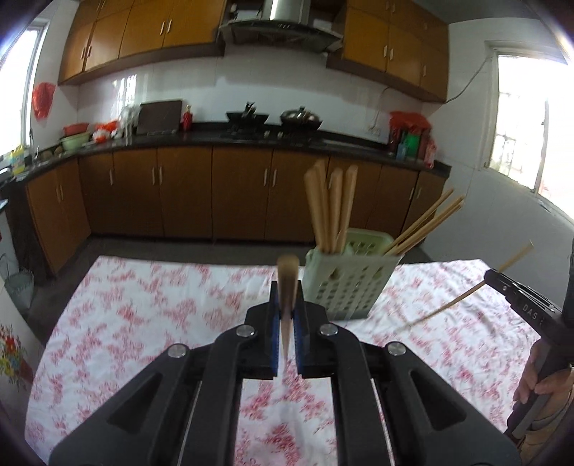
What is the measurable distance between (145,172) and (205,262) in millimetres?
722

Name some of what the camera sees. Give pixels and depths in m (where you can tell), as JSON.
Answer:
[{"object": "chopstick", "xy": [287, 286]}, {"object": "green holder", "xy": [345, 276], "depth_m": 0.284}, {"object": "flowered tablecloth", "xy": [142, 305], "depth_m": 0.296}]

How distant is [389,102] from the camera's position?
165.4 centimetres

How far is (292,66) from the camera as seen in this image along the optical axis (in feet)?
4.70

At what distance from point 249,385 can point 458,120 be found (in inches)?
86.27

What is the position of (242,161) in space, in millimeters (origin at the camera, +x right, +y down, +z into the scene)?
(-262, -437, 1271)

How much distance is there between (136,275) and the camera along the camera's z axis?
13.75 inches

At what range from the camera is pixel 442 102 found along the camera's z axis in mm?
1383

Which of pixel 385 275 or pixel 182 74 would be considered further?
pixel 182 74

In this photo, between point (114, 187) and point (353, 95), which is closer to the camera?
point (114, 187)

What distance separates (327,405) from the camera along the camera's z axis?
8.19 inches

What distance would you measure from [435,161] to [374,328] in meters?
1.93

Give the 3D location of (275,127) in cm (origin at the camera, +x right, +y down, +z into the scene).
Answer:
(-8.1, -82.0, 155.9)

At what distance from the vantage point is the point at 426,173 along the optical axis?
1.47m

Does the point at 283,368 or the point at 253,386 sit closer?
the point at 253,386

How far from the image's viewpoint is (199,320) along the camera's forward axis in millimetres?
300

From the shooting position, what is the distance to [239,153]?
4.072 feet

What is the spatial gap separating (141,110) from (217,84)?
27.31 inches
